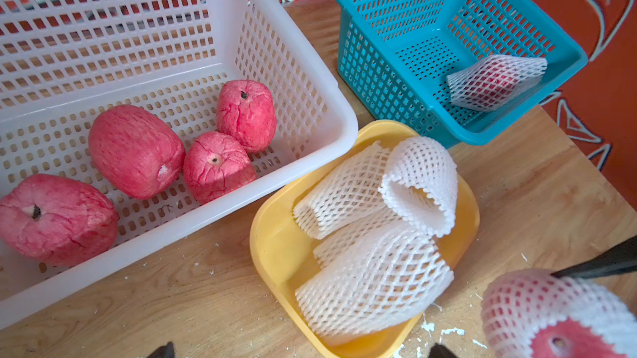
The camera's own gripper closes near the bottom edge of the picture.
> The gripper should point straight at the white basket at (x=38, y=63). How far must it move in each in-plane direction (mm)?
Left by 268 mm / up by 101 mm
